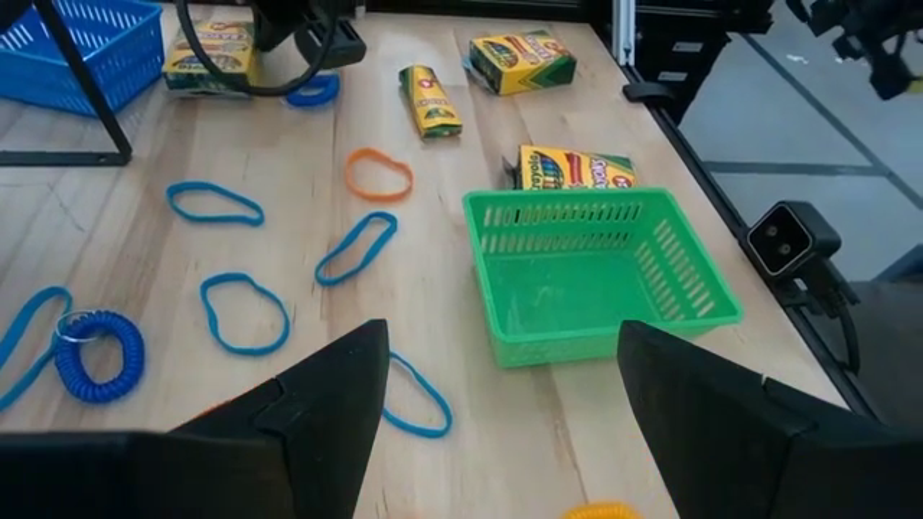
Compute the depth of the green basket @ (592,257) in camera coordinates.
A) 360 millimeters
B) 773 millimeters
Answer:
A
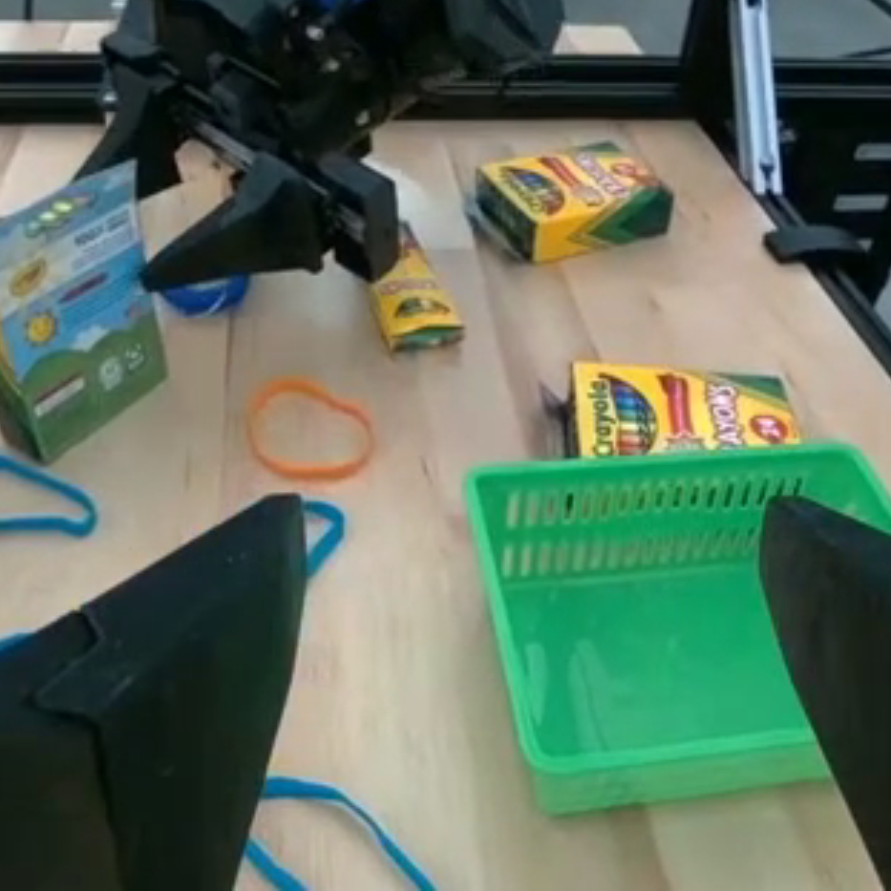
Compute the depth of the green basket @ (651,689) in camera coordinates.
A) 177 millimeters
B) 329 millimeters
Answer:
B
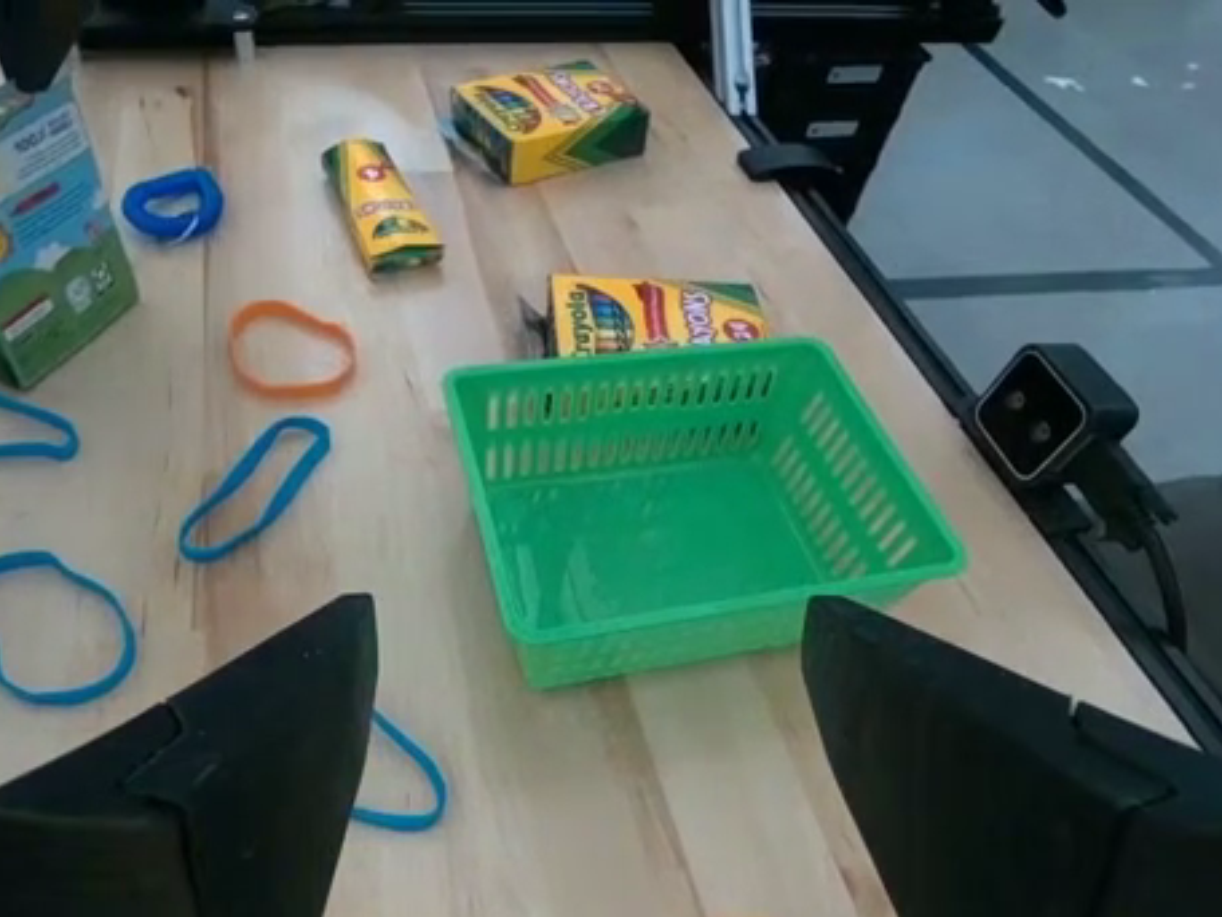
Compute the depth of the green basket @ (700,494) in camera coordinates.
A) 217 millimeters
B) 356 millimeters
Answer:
B
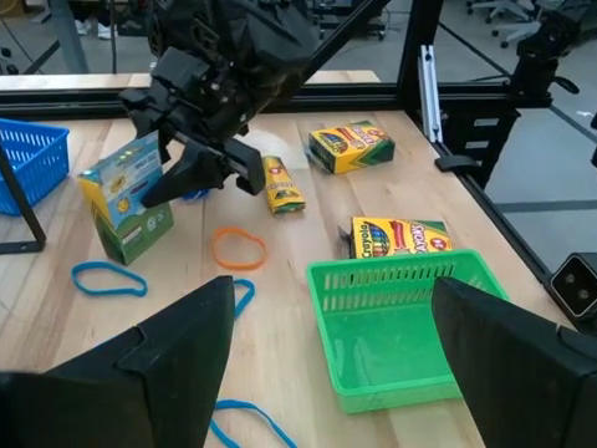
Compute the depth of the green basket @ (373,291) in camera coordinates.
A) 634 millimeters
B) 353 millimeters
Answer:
B
